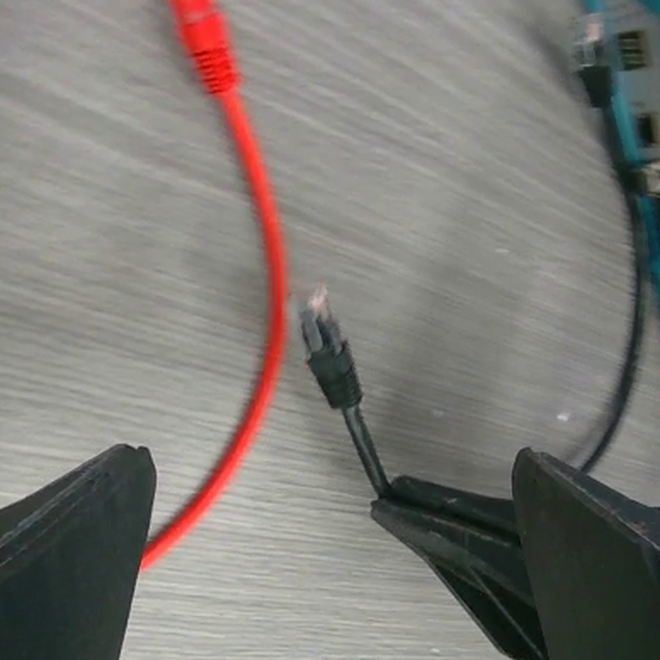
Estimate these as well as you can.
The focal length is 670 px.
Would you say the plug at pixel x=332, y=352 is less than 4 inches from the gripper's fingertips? Yes.
